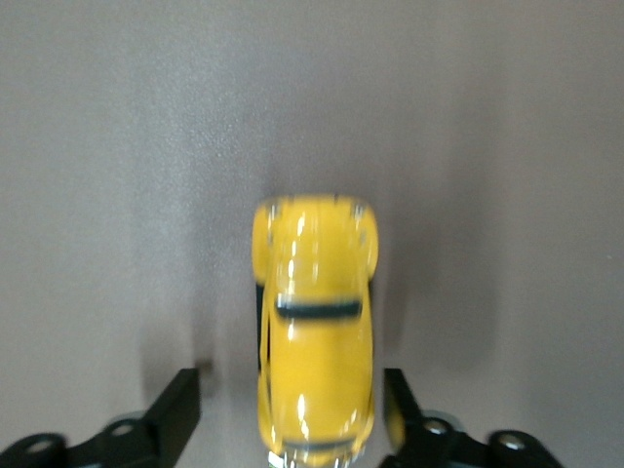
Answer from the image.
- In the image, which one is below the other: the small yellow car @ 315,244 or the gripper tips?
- The gripper tips.
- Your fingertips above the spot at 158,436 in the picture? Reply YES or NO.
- YES.
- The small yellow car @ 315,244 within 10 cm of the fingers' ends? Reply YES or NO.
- YES.
